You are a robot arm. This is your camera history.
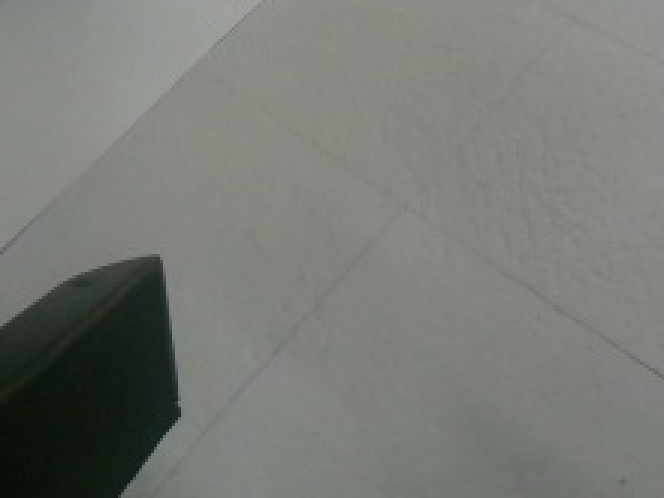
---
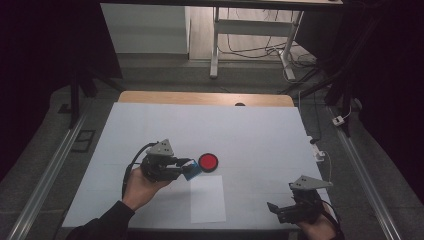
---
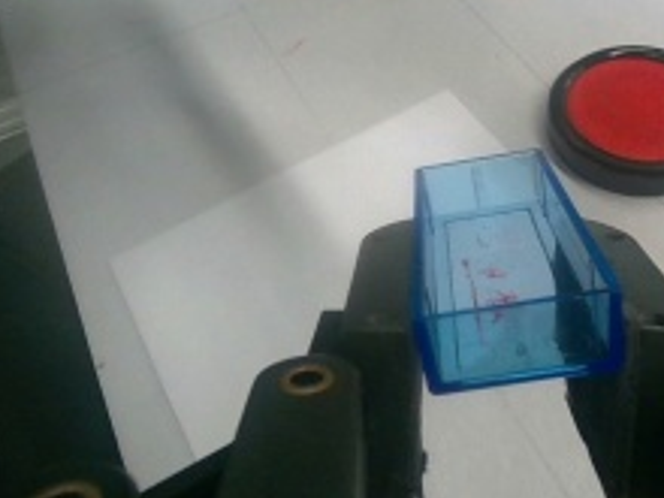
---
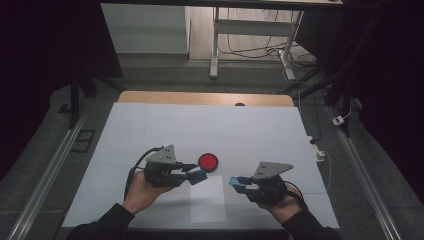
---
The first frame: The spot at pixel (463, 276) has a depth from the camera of 0.181 m.
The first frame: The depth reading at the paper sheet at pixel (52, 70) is 0.245 m.
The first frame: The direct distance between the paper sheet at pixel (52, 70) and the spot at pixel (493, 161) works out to 0.158 m.
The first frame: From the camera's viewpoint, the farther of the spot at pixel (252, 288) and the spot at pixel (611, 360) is the spot at pixel (252, 288).
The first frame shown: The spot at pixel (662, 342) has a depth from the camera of 0.162 m.
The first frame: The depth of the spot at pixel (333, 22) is 0.232 m.
